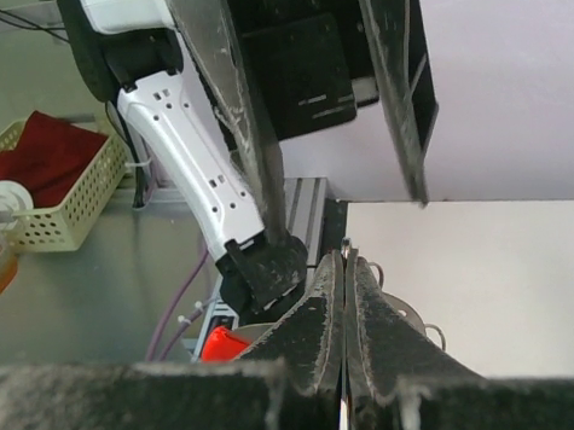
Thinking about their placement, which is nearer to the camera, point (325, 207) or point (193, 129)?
point (193, 129)

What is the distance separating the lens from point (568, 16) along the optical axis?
64.2cm

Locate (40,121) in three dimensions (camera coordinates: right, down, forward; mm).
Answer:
(-412, -159, 931)

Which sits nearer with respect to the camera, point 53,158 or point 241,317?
point 241,317

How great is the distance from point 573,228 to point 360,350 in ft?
2.408

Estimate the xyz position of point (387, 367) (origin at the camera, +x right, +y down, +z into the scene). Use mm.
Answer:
(14, 22, 73)

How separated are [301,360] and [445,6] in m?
0.689

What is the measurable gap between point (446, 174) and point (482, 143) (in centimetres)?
7.9

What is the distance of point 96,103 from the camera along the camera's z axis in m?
0.947

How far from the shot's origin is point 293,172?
0.871 meters

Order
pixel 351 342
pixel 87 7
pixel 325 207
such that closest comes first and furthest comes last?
pixel 351 342, pixel 87 7, pixel 325 207

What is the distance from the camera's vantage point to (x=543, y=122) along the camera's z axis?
0.741 meters

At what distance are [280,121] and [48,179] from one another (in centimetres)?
74.1

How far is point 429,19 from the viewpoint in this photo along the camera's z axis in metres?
0.678

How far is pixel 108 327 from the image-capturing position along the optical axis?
66.9cm

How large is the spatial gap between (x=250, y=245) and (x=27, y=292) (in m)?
0.378

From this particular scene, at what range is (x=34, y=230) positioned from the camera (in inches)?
30.16

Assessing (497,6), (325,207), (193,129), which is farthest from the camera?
(325,207)

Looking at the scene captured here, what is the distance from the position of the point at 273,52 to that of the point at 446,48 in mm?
559

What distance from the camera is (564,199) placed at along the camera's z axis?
0.819 metres

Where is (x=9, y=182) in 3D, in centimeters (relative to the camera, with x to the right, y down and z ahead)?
(-40.8, -4.8, 82.4)

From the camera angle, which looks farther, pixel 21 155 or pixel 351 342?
pixel 21 155

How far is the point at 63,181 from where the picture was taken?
2.873 ft
